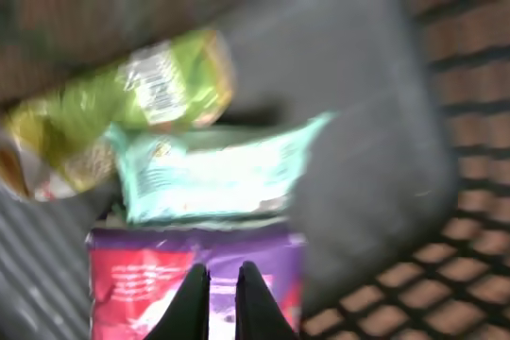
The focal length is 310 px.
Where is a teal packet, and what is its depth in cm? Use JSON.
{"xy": [219, 171], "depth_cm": 18.7}
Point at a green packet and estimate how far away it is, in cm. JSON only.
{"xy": [162, 91], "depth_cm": 15.4}
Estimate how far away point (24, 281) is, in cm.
21.7
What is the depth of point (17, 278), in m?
0.216
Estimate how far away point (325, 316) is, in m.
0.241
